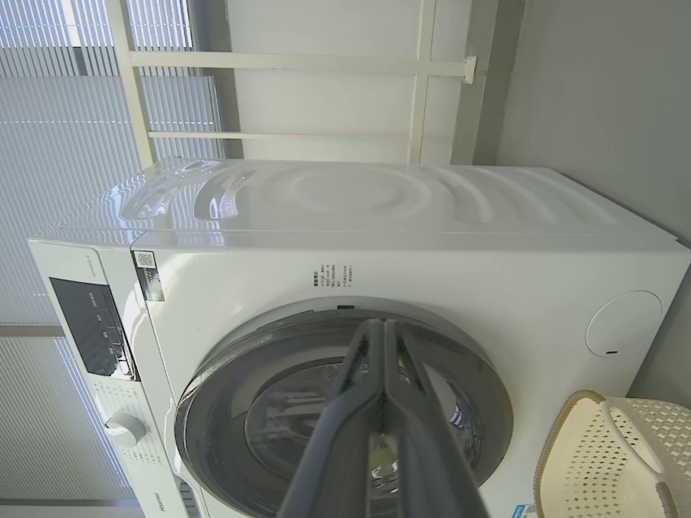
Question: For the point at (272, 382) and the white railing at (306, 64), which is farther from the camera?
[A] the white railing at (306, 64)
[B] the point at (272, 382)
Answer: [A]

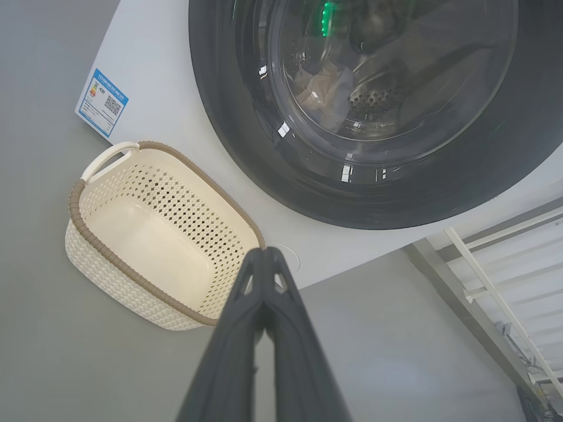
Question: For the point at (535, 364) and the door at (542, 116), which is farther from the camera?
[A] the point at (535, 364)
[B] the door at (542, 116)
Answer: [A]

